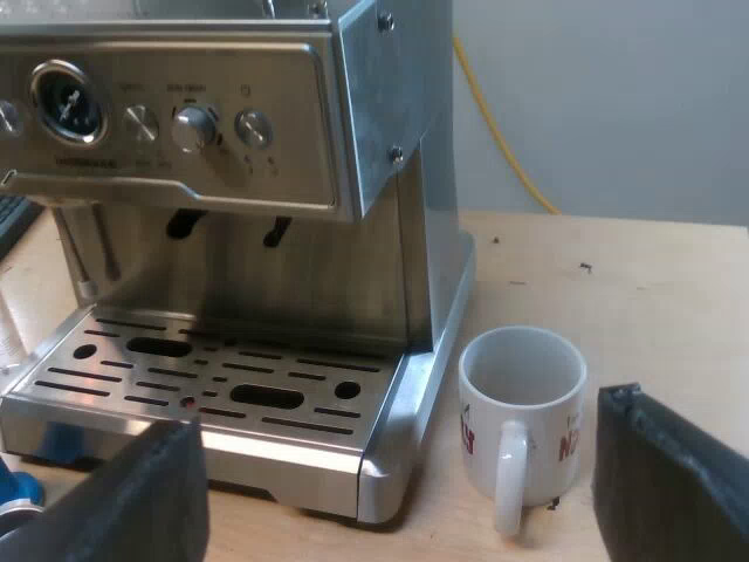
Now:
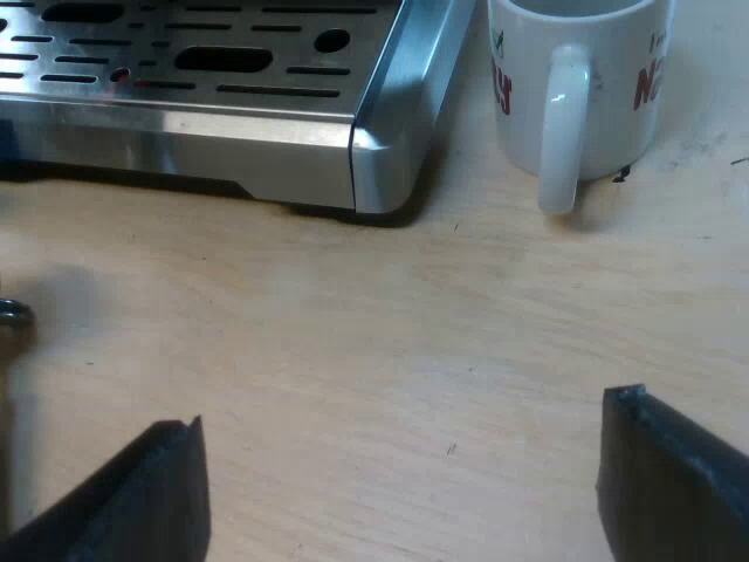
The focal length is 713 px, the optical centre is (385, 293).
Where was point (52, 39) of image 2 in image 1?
[133, 366]
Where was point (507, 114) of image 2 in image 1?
[470, 453]
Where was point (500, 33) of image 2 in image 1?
[467, 404]
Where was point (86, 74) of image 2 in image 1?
[160, 398]
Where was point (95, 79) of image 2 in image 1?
[168, 403]
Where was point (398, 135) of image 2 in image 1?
[394, 466]
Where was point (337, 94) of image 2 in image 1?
[351, 432]
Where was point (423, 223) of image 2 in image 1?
[406, 531]
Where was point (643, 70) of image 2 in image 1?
[563, 437]
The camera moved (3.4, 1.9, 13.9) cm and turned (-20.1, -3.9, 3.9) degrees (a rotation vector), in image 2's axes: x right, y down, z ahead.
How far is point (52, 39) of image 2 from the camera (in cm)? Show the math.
In image 1: (133, 366)
Lens distortion: small
With the camera's turn undone = (133, 366) rotated by (20.1, 3.9, -3.9) degrees = (179, 129)
Parallax in x = 179 − 52 = 127 px
Pixels from centre = 179 − 385 = -206 px
Depth = (focal length × move right − pixels from centre × move ahead) / parallax = (713 × 3.4 − (-206) × 13.9) / 127 = (2424.2 − (-2863.4)) / 127 = 5287.6 / 127 = 41.6 cm
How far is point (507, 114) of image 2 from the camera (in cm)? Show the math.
In image 1: (470, 453)
Lens distortion: small
With the camera's turn undone = (470, 453) rotated by (20.1, 3.9, -3.9) degrees = (521, 192)
Parallax in y = 192 − 114 = 78 px
Pixels from centre = 192 − 293 = -101 px
Depth = (focal length × move down − pixels from centre × move ahead) / parallax = (713 × 1.9 − (-101) × 13.9) / 78 = (1354.7 − (-1403.9)) / 78 = 2758.6 / 78 = 35.4 cm
